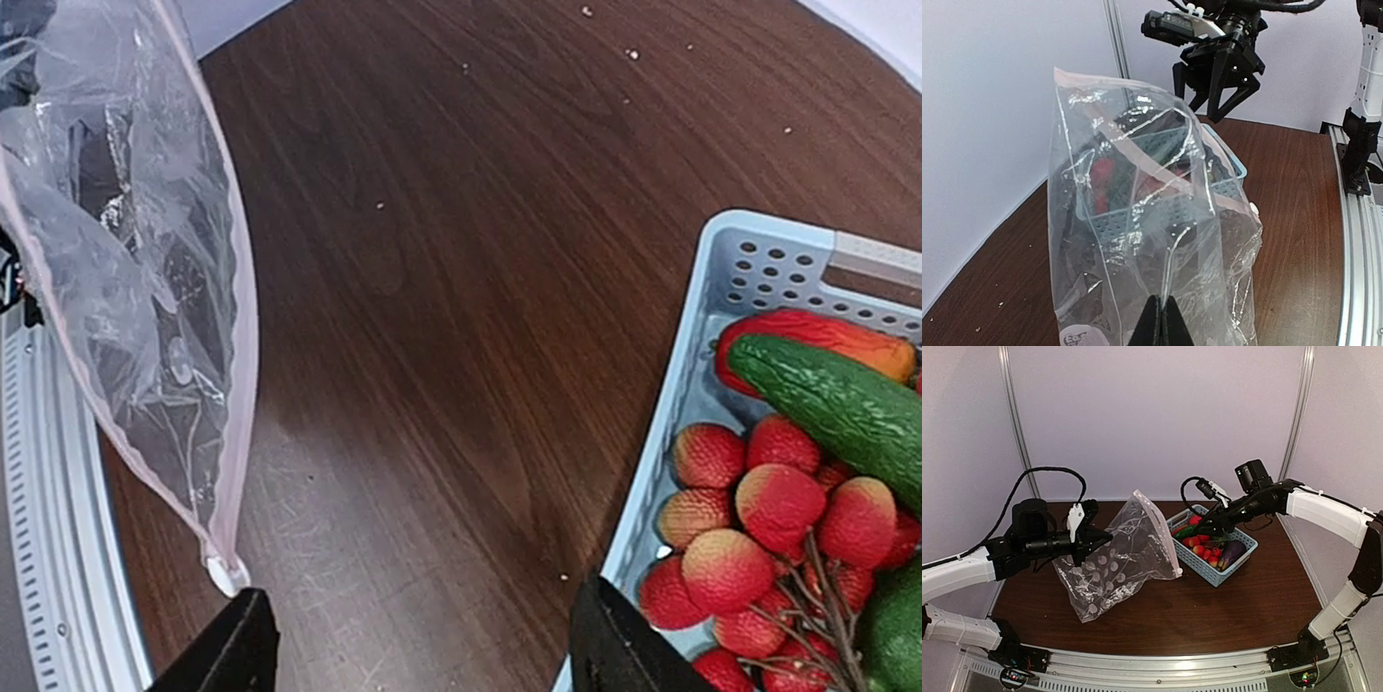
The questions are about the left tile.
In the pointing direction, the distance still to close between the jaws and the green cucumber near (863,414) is 10 centimetres.
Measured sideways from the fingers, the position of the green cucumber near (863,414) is 19 centimetres to the right.
